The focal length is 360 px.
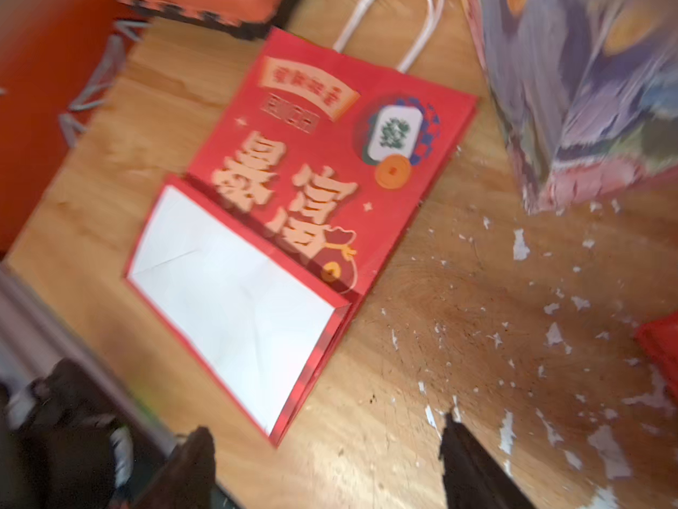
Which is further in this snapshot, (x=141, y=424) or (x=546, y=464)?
(x=141, y=424)

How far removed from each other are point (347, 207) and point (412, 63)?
134 millimetres

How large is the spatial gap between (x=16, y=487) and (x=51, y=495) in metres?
0.034

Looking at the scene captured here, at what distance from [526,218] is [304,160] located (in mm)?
175

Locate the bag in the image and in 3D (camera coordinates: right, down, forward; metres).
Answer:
[299,192], at (-0.033, -0.049, 0.300)

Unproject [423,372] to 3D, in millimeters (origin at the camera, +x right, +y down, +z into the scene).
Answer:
(55, 71, 239)

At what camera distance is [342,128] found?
0.994 ft

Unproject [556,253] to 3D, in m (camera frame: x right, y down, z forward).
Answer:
(0.137, -0.001, 0.232)

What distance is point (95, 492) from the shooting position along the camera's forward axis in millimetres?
250

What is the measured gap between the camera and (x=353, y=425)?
244 mm

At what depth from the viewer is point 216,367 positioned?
28.4cm

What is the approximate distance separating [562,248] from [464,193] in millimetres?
69

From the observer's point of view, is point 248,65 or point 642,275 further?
point 248,65

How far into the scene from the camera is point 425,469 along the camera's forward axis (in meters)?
0.224

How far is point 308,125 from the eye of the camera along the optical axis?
0.316 meters

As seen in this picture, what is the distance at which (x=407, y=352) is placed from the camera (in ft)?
0.805

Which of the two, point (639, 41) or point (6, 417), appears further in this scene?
point (6, 417)

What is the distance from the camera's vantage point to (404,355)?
24.5 centimetres
